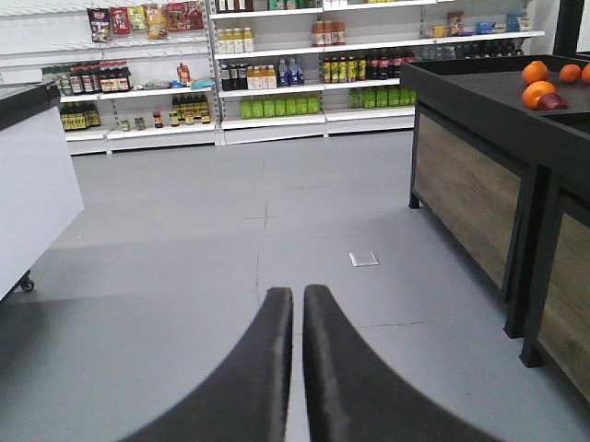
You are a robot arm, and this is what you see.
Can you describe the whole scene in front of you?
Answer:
I see what looks like a shop or a simulated store, with a wide grey tiled floor. White shelves along the back hold rows of bottles, jars and other packaged goods, and a dark-topped stand on the right holds round, fruit-like items. A dark gripper points into the view from the bottom.
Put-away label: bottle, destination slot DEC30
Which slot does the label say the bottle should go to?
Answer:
The bottle should go to slot DEC30.
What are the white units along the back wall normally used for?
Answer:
Storing and displaying goods.
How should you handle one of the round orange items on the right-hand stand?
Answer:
Grip it gently, without squeezing hard.
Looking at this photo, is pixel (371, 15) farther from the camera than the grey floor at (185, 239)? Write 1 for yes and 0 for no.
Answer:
1
